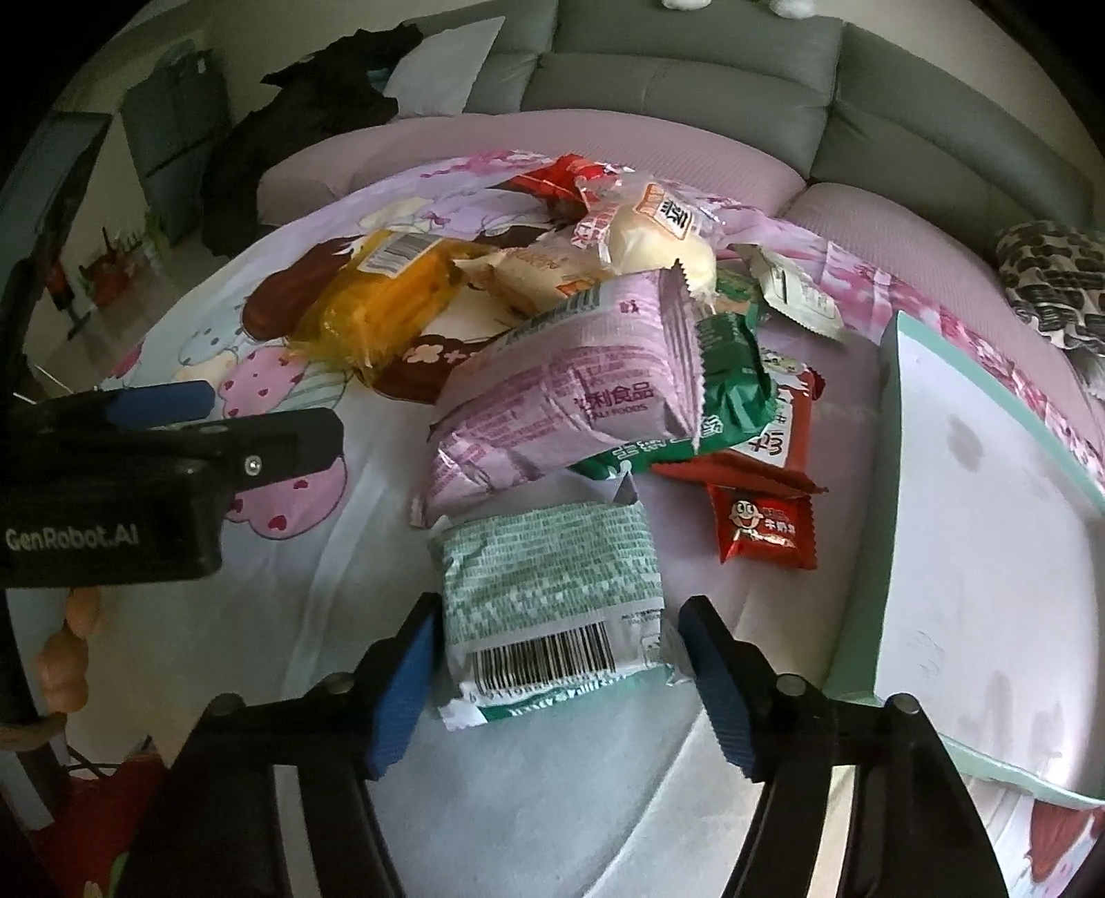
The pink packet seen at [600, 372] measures 0.044 meters across.
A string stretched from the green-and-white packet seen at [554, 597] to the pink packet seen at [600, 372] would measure 0.057 meters.
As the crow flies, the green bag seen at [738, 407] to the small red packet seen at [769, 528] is 0.041 meters.
